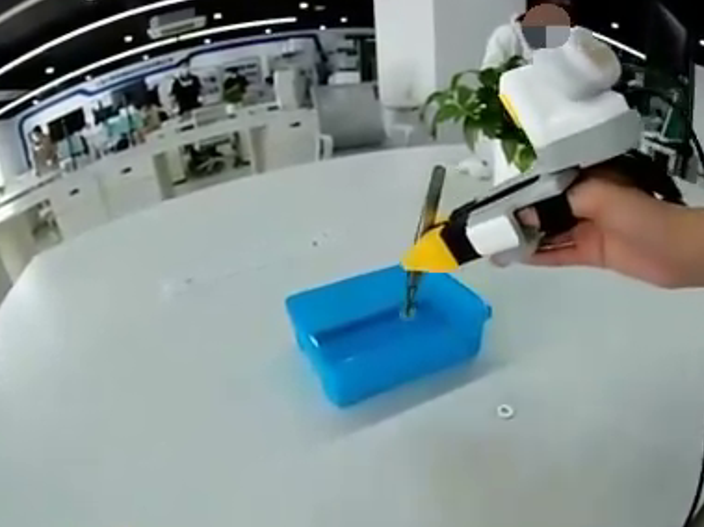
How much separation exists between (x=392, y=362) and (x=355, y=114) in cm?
239.4

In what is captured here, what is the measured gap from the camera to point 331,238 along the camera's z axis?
637mm

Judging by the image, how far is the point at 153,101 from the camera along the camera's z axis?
426.2 centimetres

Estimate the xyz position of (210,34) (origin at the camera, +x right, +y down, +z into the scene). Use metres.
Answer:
(-1.876, -3.251, 4.472)

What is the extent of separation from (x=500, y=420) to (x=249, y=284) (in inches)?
14.59

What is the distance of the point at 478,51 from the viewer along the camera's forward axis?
8.853 ft

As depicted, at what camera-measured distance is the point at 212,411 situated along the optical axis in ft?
1.081

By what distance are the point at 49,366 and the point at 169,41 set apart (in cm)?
543.5

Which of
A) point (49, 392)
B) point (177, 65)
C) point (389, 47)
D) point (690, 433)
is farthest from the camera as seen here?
point (177, 65)

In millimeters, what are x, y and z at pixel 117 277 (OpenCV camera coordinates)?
(-414, 4, 611)

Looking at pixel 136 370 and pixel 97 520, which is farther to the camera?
pixel 136 370

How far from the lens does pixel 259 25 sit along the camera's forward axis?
4.648 metres

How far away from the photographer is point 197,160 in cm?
414.8

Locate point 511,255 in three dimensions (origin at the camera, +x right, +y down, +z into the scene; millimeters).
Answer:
(101, -8, 236)

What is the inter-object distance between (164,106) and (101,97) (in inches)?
35.46

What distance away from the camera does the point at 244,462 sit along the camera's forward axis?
0.909ft

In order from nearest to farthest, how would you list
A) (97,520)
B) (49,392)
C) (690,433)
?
(97,520), (690,433), (49,392)

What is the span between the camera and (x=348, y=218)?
70.8 cm

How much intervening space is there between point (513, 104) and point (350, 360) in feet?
0.723

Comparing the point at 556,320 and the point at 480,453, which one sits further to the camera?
the point at 556,320

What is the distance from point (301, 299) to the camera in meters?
0.388

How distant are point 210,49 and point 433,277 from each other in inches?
216.67

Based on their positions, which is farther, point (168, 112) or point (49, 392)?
point (168, 112)
